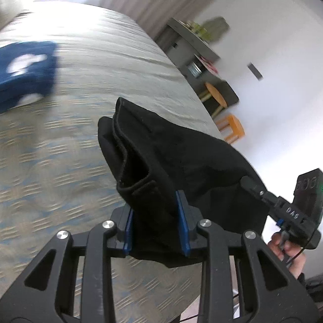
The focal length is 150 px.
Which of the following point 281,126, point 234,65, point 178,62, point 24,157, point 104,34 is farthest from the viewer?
point 178,62

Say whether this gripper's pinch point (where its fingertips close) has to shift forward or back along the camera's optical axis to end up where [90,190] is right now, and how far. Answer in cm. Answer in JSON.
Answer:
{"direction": "forward", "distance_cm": 11.2}

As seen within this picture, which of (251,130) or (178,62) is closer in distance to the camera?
(251,130)

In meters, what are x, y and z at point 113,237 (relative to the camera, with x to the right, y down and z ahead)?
(-0.026, 0.042, 0.074)

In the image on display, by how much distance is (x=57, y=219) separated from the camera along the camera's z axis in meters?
0.187

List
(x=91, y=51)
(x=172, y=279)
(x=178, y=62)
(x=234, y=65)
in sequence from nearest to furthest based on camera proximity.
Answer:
(x=172, y=279), (x=91, y=51), (x=234, y=65), (x=178, y=62)

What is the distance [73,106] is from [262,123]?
189.8 centimetres

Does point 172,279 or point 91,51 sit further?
point 91,51

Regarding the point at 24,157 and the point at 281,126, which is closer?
the point at 24,157

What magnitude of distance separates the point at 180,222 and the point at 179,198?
0.064 ft

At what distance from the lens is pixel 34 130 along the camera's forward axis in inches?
8.28

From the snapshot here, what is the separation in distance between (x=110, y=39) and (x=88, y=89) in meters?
0.404

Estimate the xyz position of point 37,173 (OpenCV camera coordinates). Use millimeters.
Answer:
(-207, 22, 192)

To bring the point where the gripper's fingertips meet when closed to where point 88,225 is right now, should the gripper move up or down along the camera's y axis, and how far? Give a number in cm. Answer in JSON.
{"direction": "down", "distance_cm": 7.5}

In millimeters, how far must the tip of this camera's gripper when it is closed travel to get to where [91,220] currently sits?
158

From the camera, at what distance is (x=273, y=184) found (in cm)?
153.3

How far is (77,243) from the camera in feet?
0.207

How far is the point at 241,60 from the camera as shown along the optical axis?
1.455m

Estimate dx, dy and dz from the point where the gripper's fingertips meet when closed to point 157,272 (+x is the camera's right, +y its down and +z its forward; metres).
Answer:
(-0.001, 0.173, 0.094)

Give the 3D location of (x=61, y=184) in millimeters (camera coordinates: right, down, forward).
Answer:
(-168, 41, 214)

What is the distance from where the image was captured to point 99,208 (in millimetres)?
238

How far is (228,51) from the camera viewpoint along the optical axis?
1.519 meters

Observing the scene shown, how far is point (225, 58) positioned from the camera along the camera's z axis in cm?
159.3

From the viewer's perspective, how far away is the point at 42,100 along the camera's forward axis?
235mm

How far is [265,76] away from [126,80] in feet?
5.938

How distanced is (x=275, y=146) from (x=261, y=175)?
41.1cm

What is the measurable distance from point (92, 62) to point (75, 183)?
1.259ft
